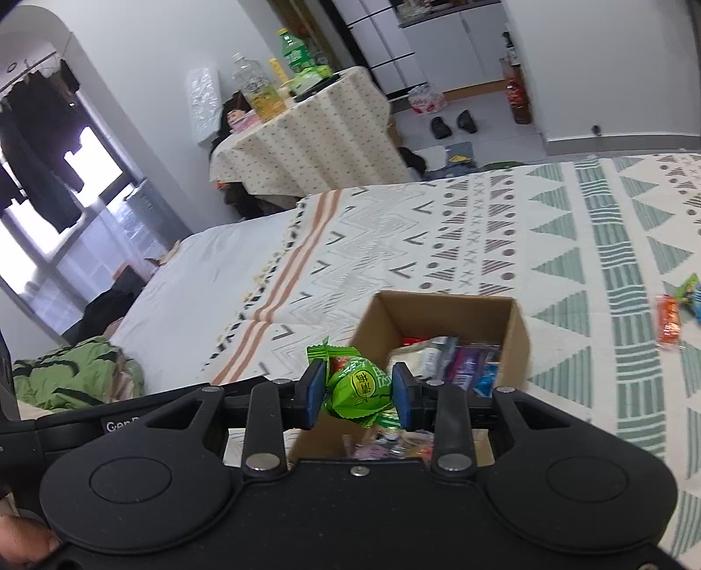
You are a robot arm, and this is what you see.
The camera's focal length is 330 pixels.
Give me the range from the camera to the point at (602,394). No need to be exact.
243 millimeters
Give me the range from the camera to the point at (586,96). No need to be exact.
1001 millimeters
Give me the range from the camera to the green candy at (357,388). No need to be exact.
121 millimeters
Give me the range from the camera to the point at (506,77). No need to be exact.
1618 millimeters
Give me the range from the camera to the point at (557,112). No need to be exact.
1141 millimeters
